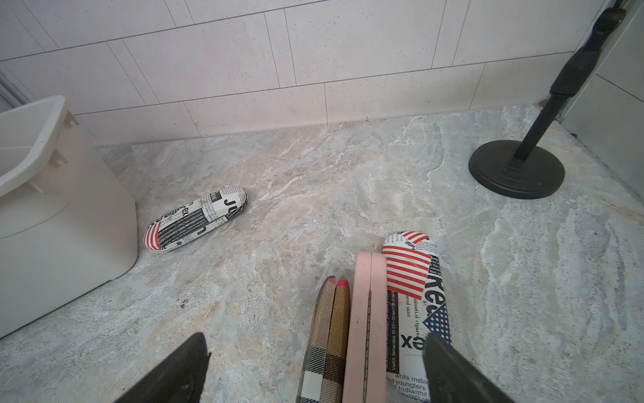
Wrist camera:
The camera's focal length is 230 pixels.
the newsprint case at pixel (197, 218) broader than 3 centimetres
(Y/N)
Y.

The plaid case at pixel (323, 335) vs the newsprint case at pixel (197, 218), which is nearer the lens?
When the plaid case at pixel (323, 335) and the newsprint case at pixel (197, 218) are compared by distance to the camera, the closer is the plaid case.

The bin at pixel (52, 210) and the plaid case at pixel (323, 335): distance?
The distance separating the bin and the plaid case at pixel (323, 335) is roughly 30.4 centimetres.

